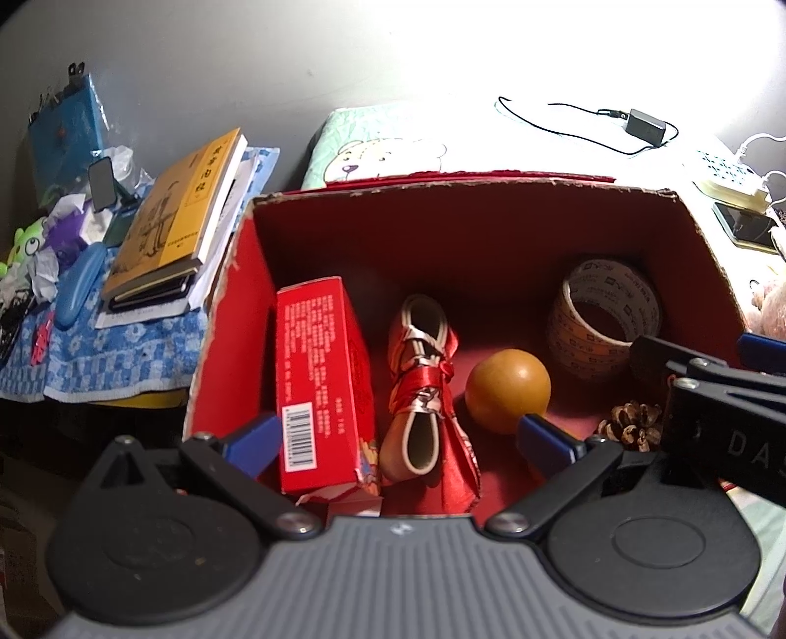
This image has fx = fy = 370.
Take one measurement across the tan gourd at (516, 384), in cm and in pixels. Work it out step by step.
Physical span ≈ 5.6 cm
Opposite edges: (471, 416), (543, 366)
Span in the image = √((543 − 471)² + (416 − 366)²) = 88 px
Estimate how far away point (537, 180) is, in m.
0.197
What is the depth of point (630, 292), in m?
0.257
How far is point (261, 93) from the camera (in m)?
0.479
